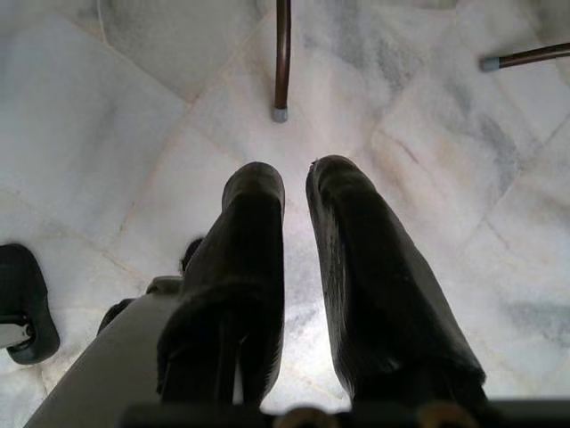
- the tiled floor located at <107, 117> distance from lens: 60.2 centimetres.
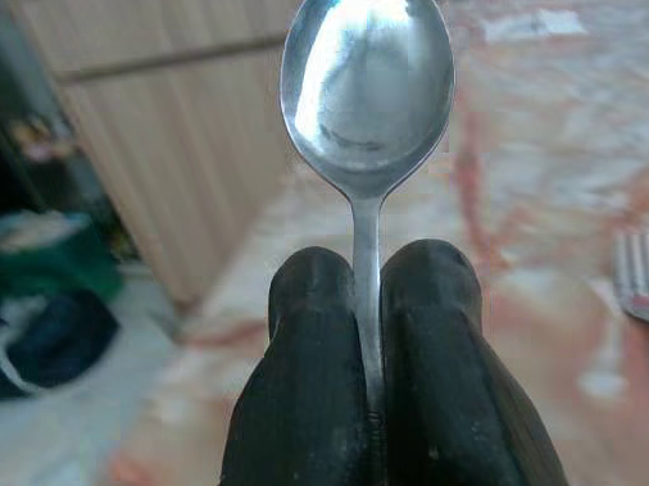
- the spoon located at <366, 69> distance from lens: 12.0 centimetres.
